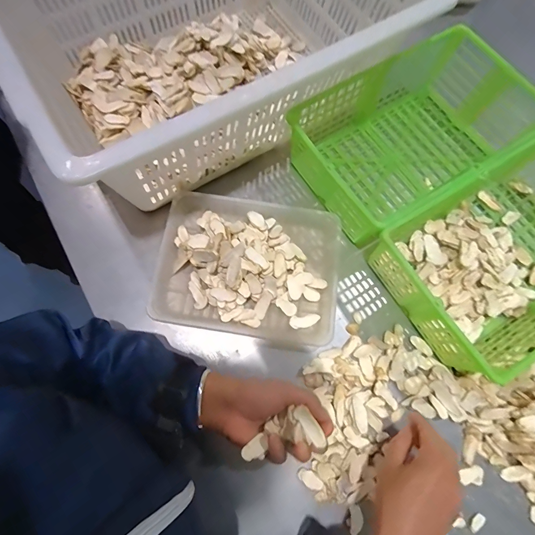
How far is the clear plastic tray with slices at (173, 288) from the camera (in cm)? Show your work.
Endpoints: (157, 255), (337, 285)
Real span ≈ 26.3 cm
Span in the image = √((337 - 157)² + (285 - 255)²) = 182 px
Focal length ≈ 310 px
Depth = focal length × real span / span in the image = 310 × 26.3 / 182 = 44.8 cm
